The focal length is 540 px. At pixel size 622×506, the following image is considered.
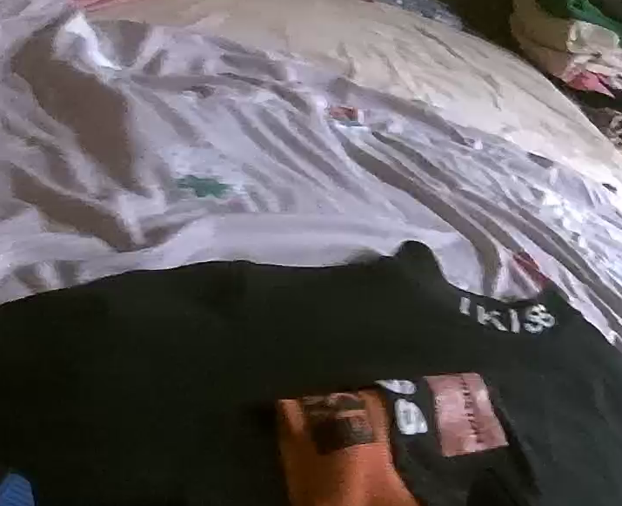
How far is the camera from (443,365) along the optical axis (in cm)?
28.7

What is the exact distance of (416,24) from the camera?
1427 mm

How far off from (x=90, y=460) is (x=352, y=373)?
0.13 m

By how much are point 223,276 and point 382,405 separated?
104mm

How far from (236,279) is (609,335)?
336mm

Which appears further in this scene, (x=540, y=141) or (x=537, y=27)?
(x=537, y=27)

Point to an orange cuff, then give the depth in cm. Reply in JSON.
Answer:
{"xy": [357, 505], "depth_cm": 20.3}

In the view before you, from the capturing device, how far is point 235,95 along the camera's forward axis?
0.48 m

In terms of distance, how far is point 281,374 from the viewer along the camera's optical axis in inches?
9.64

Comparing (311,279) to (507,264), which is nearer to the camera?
(311,279)

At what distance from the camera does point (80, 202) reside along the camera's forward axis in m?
0.30

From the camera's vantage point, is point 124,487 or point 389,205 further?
point 389,205

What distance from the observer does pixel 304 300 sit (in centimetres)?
28.5

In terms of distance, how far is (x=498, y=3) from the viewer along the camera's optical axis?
184.0 cm

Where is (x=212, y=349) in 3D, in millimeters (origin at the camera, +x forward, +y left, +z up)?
(240, 45, -44)

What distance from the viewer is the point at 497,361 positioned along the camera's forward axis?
12.15 inches

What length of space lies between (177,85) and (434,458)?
0.40 metres

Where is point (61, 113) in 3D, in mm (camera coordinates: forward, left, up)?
(409, 205, 124)
